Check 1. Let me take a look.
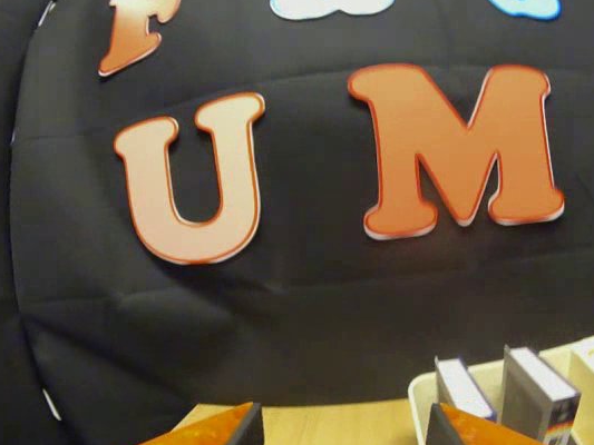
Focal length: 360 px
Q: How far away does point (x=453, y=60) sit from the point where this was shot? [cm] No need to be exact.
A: Looking through the camera, point (x=453, y=60) is about 52 cm away.
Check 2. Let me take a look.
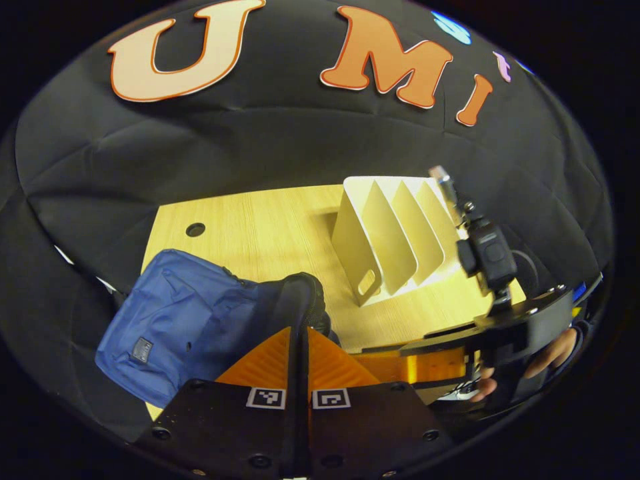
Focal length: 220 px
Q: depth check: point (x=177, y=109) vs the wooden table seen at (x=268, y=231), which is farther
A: Measured from the camera, the farther of point (x=177, y=109) and the wooden table seen at (x=268, y=231) is the wooden table seen at (x=268, y=231).
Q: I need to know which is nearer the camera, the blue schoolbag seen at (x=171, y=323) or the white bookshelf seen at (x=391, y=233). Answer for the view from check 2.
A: Measured from the camera, the closer of the blue schoolbag seen at (x=171, y=323) and the white bookshelf seen at (x=391, y=233) is the blue schoolbag.
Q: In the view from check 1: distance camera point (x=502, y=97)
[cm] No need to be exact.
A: Looking through the camera, point (x=502, y=97) is about 51 cm away.
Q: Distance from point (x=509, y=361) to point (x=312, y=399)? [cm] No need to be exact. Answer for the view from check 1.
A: Measured point to point, point (x=312, y=399) and point (x=509, y=361) are 46 cm apart.
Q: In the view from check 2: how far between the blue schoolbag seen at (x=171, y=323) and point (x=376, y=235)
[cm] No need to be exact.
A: distance from the blue schoolbag seen at (x=171, y=323) to point (x=376, y=235) is roughly 47 cm
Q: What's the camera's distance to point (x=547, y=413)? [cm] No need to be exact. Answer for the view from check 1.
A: The depth at point (x=547, y=413) is 22 cm.
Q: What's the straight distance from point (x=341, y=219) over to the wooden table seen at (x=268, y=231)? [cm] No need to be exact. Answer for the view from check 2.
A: Going straight from point (x=341, y=219) to the wooden table seen at (x=268, y=231) covers 20 cm.
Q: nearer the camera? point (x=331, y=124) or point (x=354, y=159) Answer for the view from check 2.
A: Between point (x=331, y=124) and point (x=354, y=159), the one more in the foreground is point (x=331, y=124).
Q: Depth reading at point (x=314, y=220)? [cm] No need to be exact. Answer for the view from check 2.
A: Point (x=314, y=220) sits 61 cm from the camera.
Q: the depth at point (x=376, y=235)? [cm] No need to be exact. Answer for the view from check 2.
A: Point (x=376, y=235) has a depth from the camera of 50 cm.
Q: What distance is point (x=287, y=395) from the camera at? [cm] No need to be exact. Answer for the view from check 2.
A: From where the picture was taken, point (x=287, y=395) is about 6 cm away.
